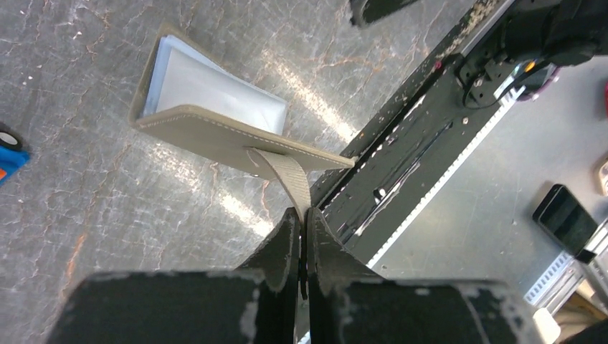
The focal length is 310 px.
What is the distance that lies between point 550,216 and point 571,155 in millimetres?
113

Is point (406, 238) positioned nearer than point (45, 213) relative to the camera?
No

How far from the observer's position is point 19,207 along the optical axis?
1.014 ft

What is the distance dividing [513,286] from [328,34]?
1.855 feet

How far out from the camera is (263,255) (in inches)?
3.44

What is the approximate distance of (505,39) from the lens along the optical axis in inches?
16.46

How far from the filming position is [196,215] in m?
0.367

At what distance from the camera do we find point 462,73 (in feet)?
1.389

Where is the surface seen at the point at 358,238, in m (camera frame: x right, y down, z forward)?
(0.070, 0.092, 0.442)

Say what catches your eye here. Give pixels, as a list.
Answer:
- grey-taupe card holder (215, 107)

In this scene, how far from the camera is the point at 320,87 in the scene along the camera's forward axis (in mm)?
375

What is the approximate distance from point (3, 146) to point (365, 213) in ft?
1.296

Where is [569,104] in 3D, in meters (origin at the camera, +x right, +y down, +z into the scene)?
(0.432, -0.114, 0.510)

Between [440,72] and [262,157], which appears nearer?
[262,157]

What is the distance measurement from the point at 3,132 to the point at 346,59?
354mm

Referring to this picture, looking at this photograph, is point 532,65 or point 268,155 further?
point 532,65

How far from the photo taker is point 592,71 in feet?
1.656

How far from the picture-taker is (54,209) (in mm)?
319
